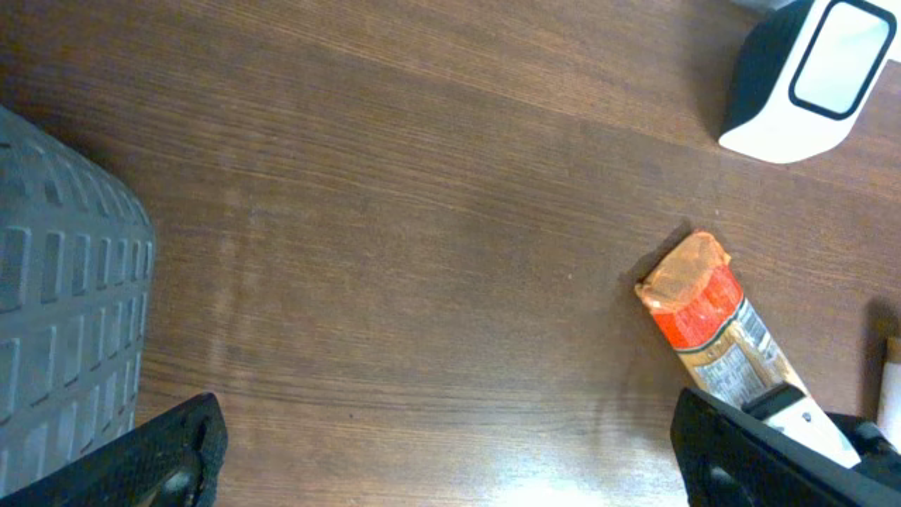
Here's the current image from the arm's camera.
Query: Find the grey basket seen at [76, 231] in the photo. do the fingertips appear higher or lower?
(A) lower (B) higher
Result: (A)
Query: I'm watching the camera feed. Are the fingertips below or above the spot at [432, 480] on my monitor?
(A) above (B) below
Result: (A)
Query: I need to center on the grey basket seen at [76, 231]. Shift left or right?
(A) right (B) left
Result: (B)
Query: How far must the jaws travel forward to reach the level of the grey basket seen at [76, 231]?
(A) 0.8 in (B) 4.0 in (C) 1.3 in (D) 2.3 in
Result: (B)
